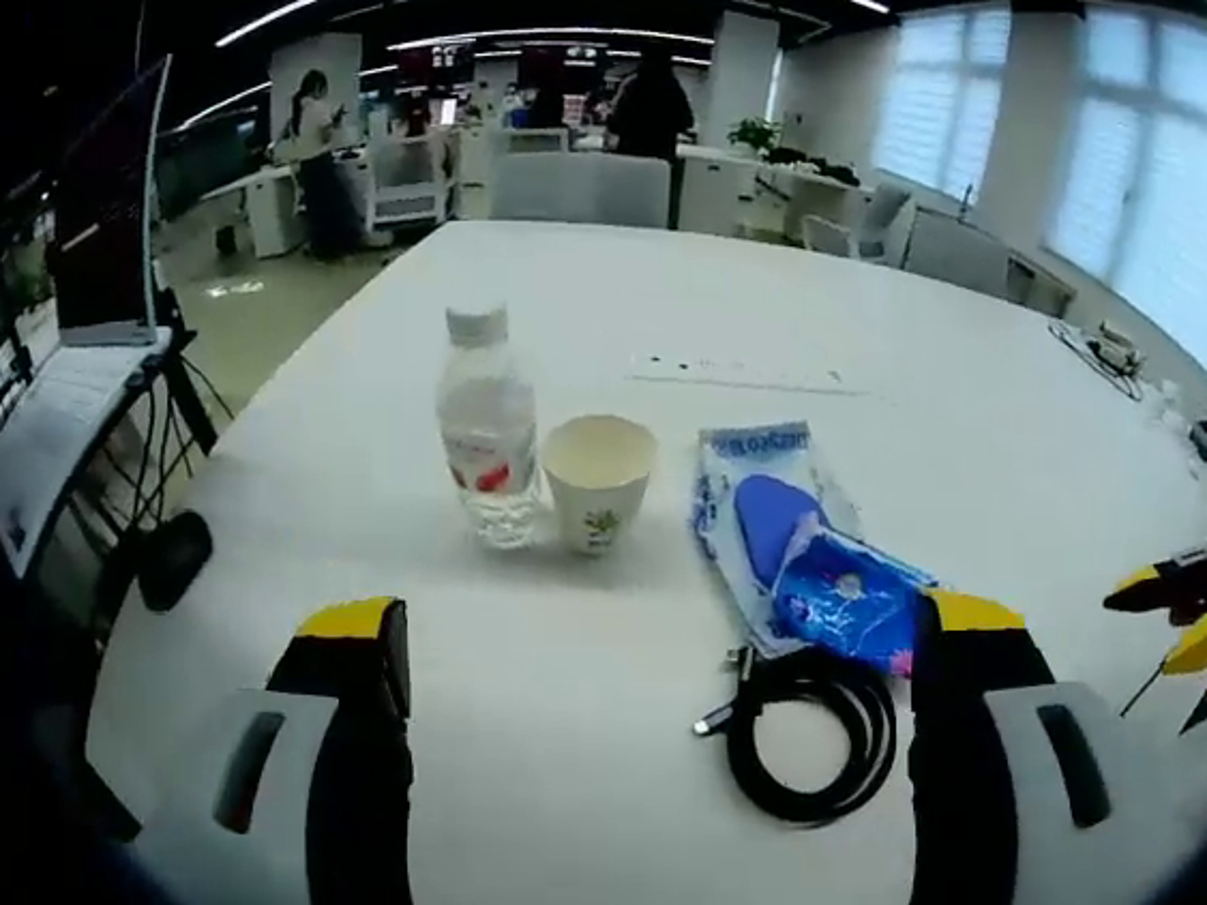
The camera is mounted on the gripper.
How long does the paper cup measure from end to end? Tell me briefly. around 9.2 centimeters
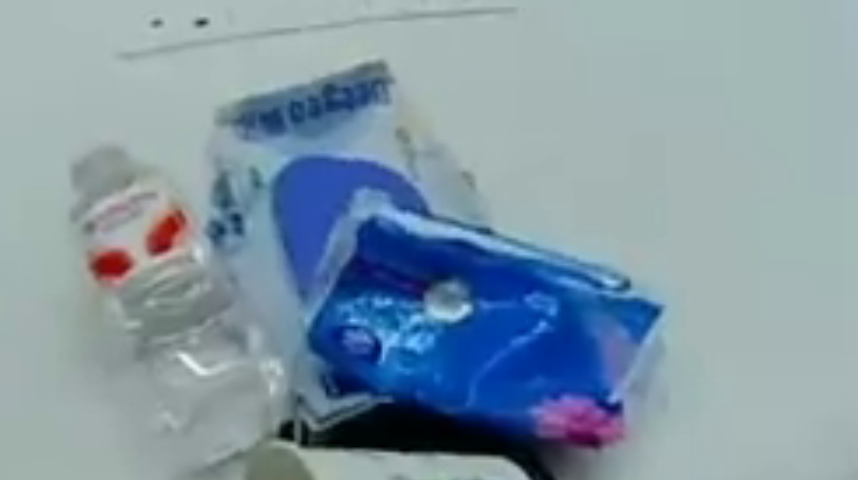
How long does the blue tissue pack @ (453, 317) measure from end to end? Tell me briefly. around 13.4 centimeters
